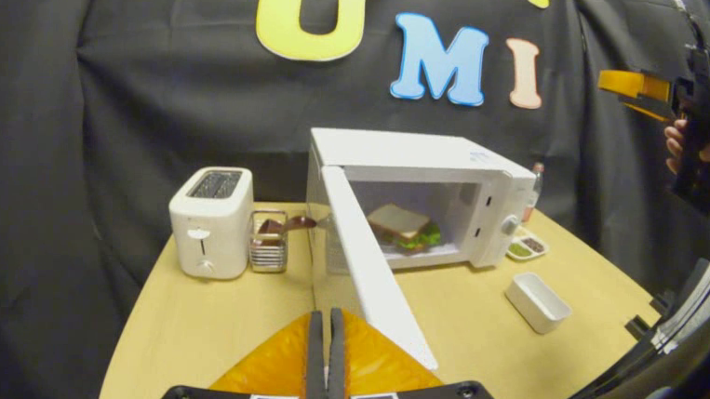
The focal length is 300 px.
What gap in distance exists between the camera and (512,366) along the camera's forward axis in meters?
0.389

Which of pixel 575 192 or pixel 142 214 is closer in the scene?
pixel 142 214

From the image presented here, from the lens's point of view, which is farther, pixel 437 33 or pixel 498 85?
pixel 498 85

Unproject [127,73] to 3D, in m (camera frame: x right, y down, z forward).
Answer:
(-0.605, -0.381, 0.555)

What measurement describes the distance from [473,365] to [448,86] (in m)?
0.897

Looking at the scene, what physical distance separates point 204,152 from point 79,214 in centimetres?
43.6

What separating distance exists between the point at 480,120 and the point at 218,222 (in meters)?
0.933

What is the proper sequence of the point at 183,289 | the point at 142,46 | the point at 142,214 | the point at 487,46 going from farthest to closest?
the point at 487,46, the point at 142,214, the point at 142,46, the point at 183,289

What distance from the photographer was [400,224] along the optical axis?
0.706 m

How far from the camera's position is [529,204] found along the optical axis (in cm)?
82.7

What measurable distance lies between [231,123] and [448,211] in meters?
0.622

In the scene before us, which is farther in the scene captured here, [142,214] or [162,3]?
[142,214]

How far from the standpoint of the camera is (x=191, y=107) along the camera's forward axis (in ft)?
2.183

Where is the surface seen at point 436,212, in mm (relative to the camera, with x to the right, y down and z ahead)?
(216, 41, 762)

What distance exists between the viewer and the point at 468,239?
0.653 m

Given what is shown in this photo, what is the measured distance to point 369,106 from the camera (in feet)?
2.787

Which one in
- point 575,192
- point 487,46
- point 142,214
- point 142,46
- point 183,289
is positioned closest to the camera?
point 183,289

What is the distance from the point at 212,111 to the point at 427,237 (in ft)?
2.175

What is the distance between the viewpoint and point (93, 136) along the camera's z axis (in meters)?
0.587

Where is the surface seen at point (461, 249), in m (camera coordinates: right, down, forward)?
(0.252, 0.136, 0.665)

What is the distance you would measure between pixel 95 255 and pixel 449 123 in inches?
49.25

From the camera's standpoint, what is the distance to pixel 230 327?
0.417 meters

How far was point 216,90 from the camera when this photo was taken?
680 mm
